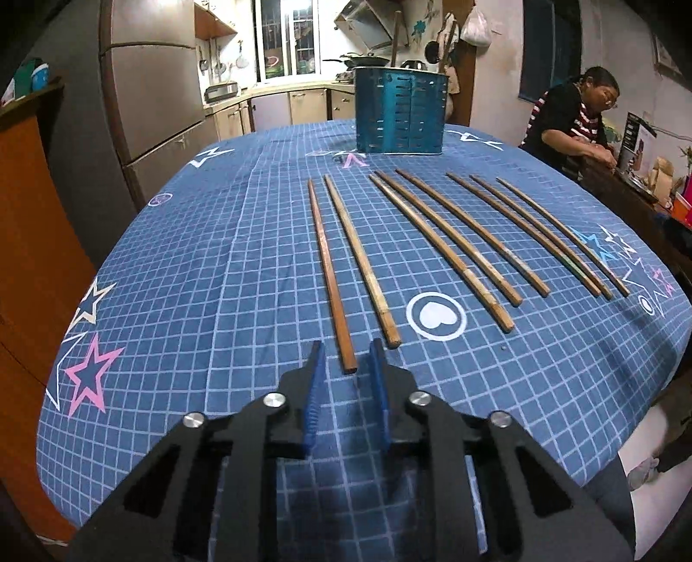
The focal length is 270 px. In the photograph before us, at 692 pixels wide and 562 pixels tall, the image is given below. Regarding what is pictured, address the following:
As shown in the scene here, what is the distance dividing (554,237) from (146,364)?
0.353 metres

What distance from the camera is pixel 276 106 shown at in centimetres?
226.5

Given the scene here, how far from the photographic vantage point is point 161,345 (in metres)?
0.136

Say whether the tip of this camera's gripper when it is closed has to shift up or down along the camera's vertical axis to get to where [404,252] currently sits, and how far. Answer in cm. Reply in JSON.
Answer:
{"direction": "up", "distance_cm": 5.9}

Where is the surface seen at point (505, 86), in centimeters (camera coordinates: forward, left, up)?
(97.9, -89.5, 113.3)

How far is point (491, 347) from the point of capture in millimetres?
130

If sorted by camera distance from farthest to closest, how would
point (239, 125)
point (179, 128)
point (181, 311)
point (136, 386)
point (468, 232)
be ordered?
point (239, 125) > point (179, 128) > point (468, 232) > point (181, 311) > point (136, 386)

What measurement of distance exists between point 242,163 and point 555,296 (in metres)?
0.446

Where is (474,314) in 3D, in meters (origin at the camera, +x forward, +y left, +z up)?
(0.148, -0.077, -0.018)

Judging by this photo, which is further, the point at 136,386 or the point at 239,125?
the point at 239,125

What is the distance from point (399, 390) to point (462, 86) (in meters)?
1.572

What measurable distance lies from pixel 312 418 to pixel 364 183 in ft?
0.859

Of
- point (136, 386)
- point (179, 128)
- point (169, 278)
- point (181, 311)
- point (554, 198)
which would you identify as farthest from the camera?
point (179, 128)

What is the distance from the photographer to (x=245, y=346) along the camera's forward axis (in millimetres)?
137

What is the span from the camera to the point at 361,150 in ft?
1.228

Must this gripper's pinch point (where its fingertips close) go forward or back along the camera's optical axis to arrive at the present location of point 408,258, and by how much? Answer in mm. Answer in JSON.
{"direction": "forward", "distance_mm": 56}

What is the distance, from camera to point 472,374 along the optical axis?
12.0cm

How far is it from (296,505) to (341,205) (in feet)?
0.750

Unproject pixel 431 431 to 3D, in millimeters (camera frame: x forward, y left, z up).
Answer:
(64, -23, -41)

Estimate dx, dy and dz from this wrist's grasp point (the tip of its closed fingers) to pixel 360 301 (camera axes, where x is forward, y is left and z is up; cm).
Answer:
(2.8, -0.8, 2.5)

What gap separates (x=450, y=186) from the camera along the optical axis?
283mm

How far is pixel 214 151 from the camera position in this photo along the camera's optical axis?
0.483 metres

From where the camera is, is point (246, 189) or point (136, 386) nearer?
point (136, 386)

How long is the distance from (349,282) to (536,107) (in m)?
1.335

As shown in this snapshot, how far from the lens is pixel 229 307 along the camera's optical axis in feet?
0.518

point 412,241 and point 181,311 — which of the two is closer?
point 181,311

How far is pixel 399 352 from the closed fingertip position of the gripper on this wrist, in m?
0.027
